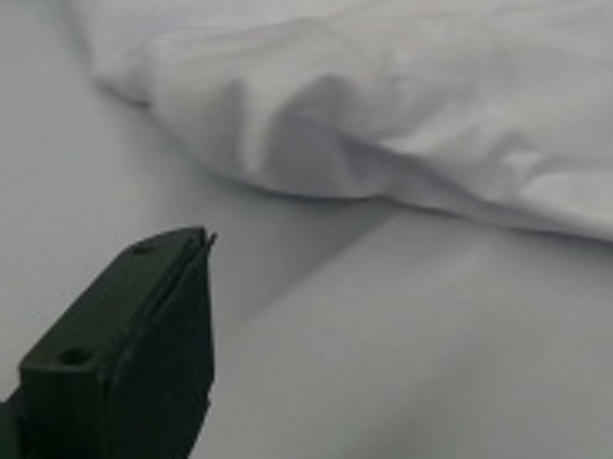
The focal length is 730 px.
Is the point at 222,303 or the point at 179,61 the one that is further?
the point at 179,61

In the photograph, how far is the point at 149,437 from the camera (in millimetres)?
78

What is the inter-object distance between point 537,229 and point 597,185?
0.068ft

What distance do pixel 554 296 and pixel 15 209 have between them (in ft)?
0.46

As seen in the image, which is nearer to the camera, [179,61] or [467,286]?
[467,286]

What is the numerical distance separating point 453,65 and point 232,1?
0.08m

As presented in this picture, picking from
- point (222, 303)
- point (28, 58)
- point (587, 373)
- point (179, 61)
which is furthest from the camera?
point (28, 58)

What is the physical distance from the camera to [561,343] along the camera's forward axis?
157mm

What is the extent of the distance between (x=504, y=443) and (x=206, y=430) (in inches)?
2.44

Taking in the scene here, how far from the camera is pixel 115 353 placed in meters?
0.07

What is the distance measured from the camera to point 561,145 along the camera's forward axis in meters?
0.19

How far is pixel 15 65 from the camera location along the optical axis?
0.768 ft

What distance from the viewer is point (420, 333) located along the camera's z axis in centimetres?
16.2

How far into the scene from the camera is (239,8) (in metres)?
0.24

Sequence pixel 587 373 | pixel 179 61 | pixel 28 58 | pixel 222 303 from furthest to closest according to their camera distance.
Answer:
pixel 28 58 > pixel 179 61 > pixel 222 303 > pixel 587 373

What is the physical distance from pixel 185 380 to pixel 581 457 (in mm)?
91

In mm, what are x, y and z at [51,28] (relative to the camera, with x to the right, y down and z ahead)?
(-82, -65, 243)

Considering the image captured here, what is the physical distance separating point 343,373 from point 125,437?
9.1cm

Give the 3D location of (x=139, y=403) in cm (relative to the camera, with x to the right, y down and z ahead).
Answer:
(-1.7, 1.8, 7.5)

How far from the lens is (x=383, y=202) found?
18.6 cm

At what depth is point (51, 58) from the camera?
0.23 meters

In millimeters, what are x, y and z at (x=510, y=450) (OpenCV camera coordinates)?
(42, 45, 144)
